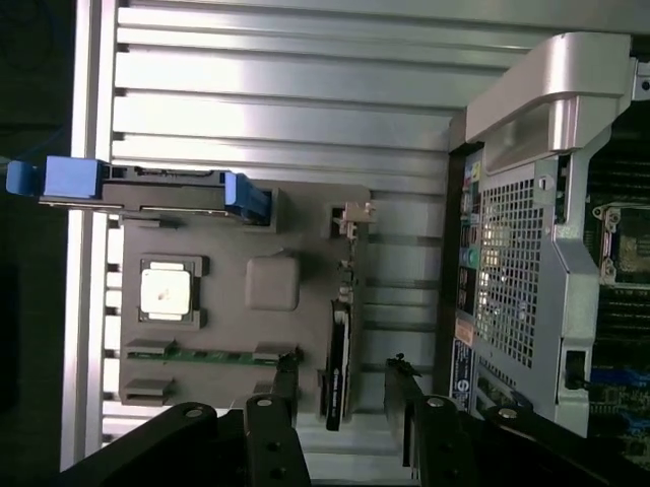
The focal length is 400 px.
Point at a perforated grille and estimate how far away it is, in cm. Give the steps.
Pixel: (511, 233)
Edges: (506, 353), (513, 183)
Size in the image = sqrt((513 - 506)^2 + (353 - 183)^2) = 170 px
Real size: about 11.2 cm
Depth = focal length * real size / size in the image = 400 * 11.2 / 170 = 26.4 cm
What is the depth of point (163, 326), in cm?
34.7
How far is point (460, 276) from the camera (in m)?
0.344
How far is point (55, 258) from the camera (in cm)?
125.6
